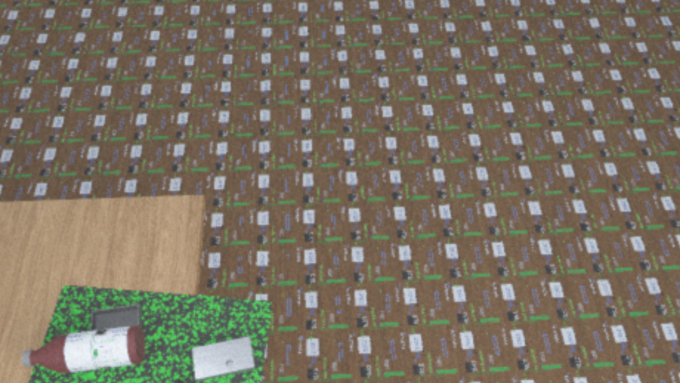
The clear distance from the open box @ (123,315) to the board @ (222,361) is 113 mm.
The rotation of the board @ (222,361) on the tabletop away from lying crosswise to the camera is 13 deg.
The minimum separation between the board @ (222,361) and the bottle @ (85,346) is 91 mm.
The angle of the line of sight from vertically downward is 35 deg.
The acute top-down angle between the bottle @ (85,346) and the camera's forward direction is 81 deg.
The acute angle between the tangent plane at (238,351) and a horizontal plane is 0 deg.
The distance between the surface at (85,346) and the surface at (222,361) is 243 mm.
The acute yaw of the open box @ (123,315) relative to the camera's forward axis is 79 deg.
